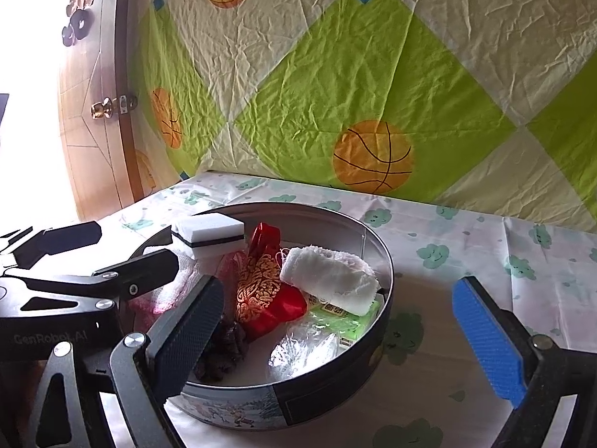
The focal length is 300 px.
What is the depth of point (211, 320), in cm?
9.6
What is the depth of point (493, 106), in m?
0.396
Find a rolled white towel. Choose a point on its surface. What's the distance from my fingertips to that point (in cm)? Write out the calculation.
Where the fingertips would meet: at (339, 276), depth ~ 12.9 cm
Rolled white towel: at (329, 278), depth ~ 22.7 cm
Ahead = object depth - fingertip depth = 22.7 - 12.9 = 9.8 cm
Right of the fingertips ~ -0.7 cm
Down from the fingertips ~ 2.9 cm
Distance = sqrt(ahead**2 + right**2 + down**2) = sqrt(9.8**2 + (-0.7)**2 + 2.9**2) = 10.2 cm
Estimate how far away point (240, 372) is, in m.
0.197
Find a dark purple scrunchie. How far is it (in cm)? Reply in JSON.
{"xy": [222, 354], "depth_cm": 19.3}
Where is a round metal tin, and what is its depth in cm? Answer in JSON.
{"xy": [334, 364], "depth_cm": 15.9}
